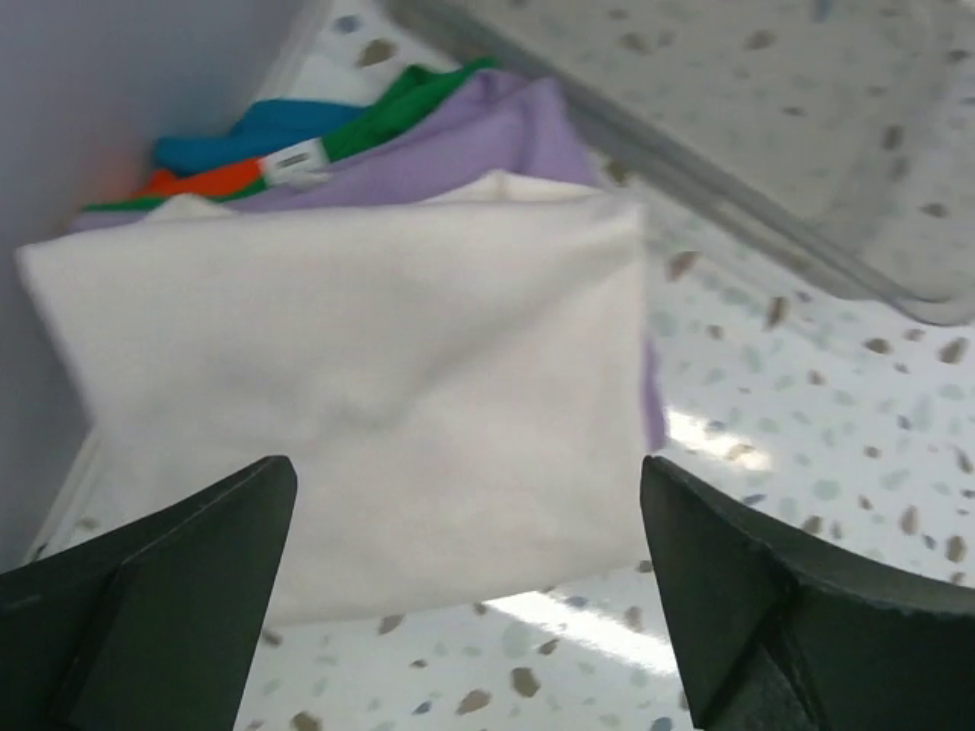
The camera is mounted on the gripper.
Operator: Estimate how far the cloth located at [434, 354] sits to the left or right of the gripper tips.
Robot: 0.019 meters left
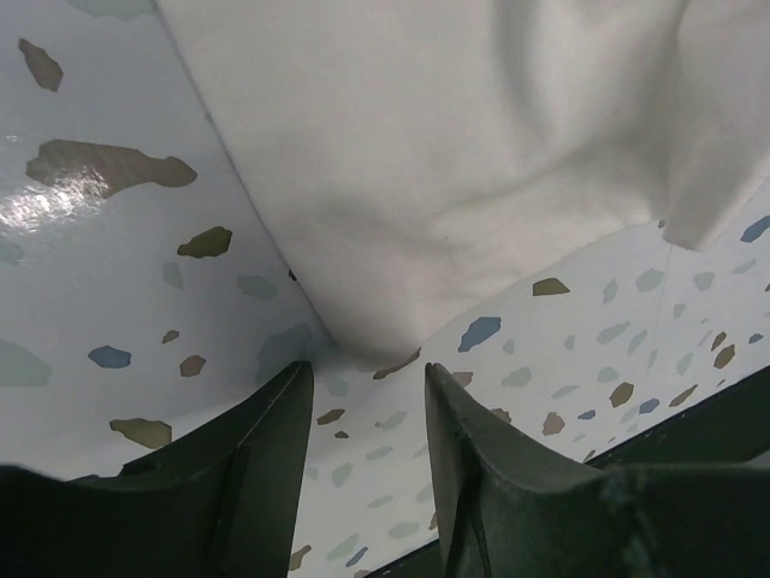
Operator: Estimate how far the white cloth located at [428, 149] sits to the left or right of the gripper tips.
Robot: 0.018 meters right
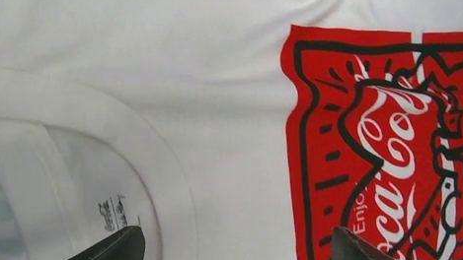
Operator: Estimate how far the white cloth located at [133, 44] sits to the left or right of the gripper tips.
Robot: 0.057 meters left
